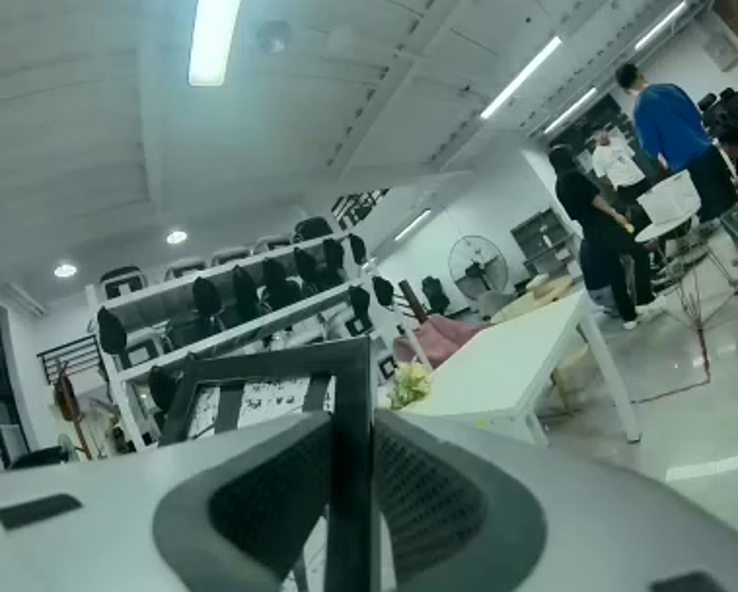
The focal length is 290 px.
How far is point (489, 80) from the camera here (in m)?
2.98

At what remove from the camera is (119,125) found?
1345mm

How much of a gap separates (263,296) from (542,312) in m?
1.76

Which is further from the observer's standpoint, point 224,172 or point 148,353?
point 224,172

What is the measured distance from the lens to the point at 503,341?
45.77 inches

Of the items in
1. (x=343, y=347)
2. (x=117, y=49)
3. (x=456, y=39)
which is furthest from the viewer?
(x=456, y=39)

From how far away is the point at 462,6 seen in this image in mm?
1535

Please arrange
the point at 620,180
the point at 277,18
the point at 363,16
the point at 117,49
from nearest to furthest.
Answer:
the point at 117,49
the point at 277,18
the point at 363,16
the point at 620,180

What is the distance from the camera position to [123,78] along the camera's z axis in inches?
43.03

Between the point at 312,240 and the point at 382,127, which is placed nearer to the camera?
the point at 312,240

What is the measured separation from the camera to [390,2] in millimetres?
1512

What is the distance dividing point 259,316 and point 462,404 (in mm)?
1557

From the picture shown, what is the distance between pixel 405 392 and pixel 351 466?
3.255ft

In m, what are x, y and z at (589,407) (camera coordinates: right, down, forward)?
(1.321, 0.692, 1.513)

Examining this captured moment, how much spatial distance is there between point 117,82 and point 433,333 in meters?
3.27

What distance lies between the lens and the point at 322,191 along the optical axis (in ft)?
10.47

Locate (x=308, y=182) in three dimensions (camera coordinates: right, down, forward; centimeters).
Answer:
(-66.5, -126.0, 304.8)

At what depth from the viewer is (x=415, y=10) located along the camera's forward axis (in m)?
1.66

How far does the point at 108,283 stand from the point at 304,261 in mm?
1342

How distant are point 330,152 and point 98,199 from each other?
2306mm

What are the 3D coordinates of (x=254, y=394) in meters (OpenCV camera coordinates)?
(-0.054, 0.047, 0.131)

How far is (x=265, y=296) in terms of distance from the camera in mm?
2049

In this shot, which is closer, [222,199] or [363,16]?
[363,16]
